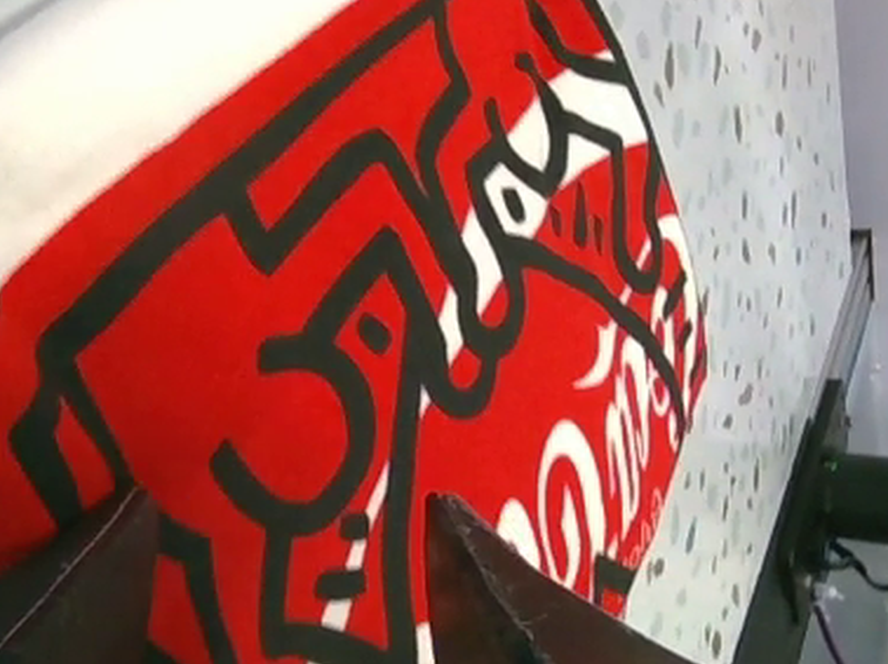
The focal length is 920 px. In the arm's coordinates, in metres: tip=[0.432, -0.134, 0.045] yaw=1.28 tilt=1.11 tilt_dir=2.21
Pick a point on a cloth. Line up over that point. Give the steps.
Cloth: pixel (287, 238)
Where the gripper would land: (191, 490)
Error right in the picture ≈ 0.026 m
Error up in the picture ≈ 0.046 m
Picture right, in the arm's axes = (cos(yaw), sin(yaw)) = (cos(1.28), sin(1.28)) = (0.287, 0.958)
Picture up, in the arm's axes = (-sin(yaw), cos(yaw)) = (-0.958, 0.287)
Move = error right · picture right + error up · picture up = 0.026 · (0.287, 0.958) + 0.046 · (-0.958, 0.287) = (-0.037, 0.038) m
Goal = tip + move = (0.432, -0.134) + (-0.037, 0.038) = (0.395, -0.096) m
Distance to move = √((-0.037)² + 0.038²) = 0.053 m
Lined up to begin with (within 0.02 m)? 0.053 ≥ 0.02, so no
